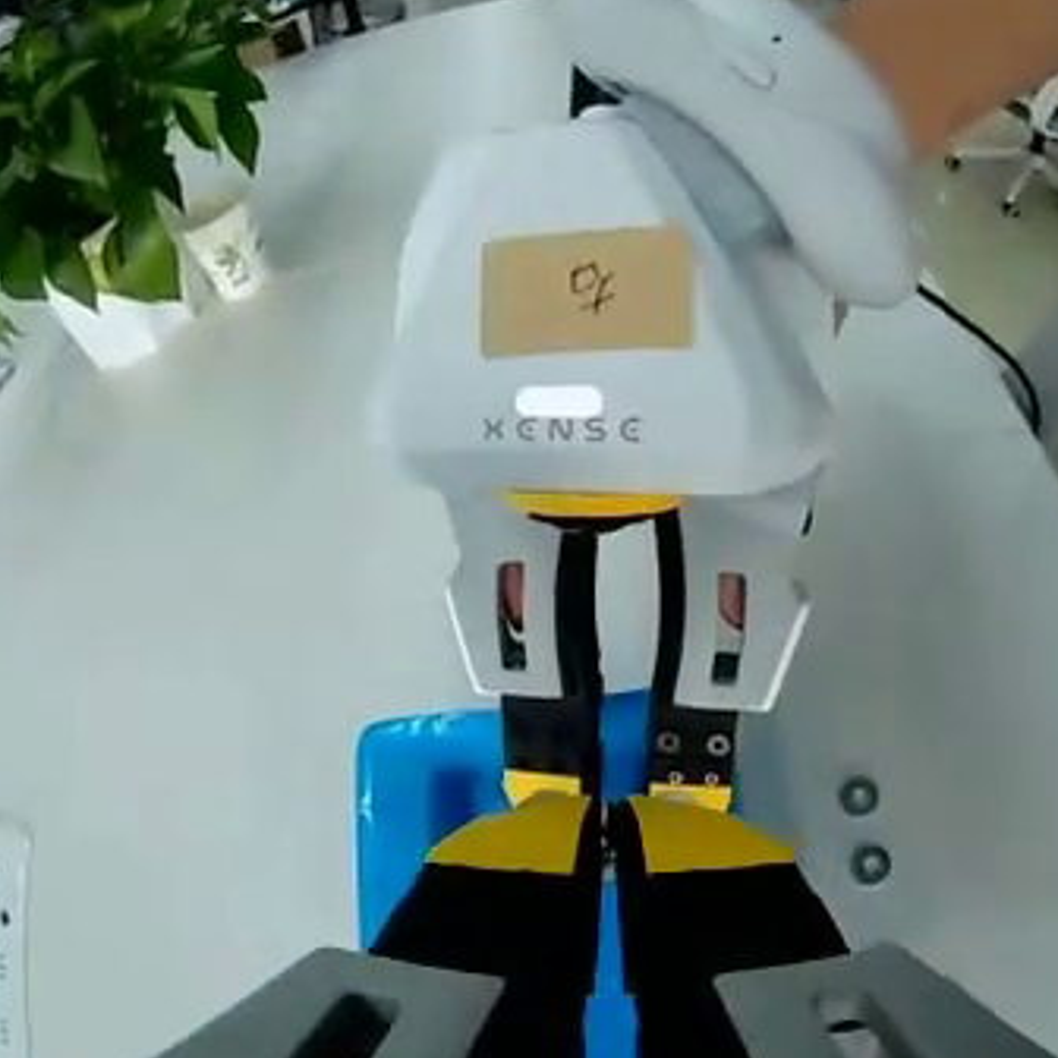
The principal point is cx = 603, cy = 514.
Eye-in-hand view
Prompt: Give the position of the tan sticker in the camera frame (x forward, y left, z up), in cm.
Response: [7.6, 0.5, 2.4]

Prompt: Measured from the camera, what are the coordinates of the potted plant along x forward, y left, z up? Please use cm.
Response: [32.0, 37.2, 19.8]

